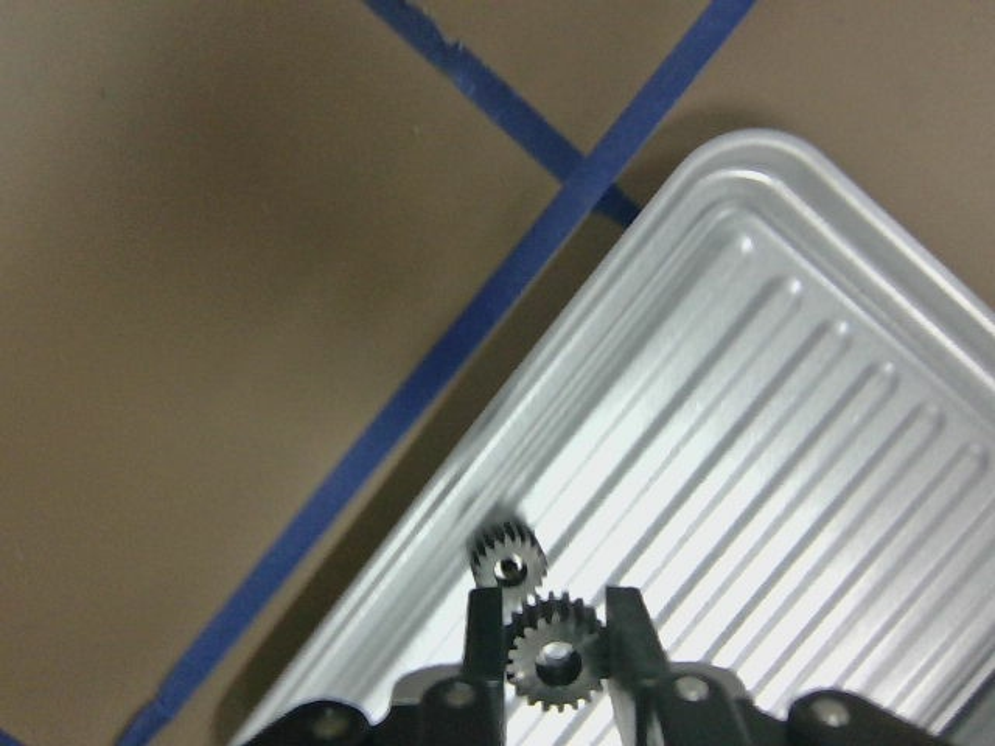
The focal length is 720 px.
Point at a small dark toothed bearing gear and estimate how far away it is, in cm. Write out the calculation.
Pixel: (557, 641)
Edge pixels: (552, 707), (563, 594)
Size in pixels = sqrt((563 - 552)^2 + (707 - 594)^2) = 114 px
Real size ≈ 2.3 cm
Depth = focal length * real size / size in pixels = 720 * 2.3 / 114 = 14.5 cm
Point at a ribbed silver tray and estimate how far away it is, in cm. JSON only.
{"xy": [743, 434], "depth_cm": 21.5}
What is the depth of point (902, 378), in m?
0.216
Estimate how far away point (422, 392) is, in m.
0.210
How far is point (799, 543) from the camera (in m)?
0.221
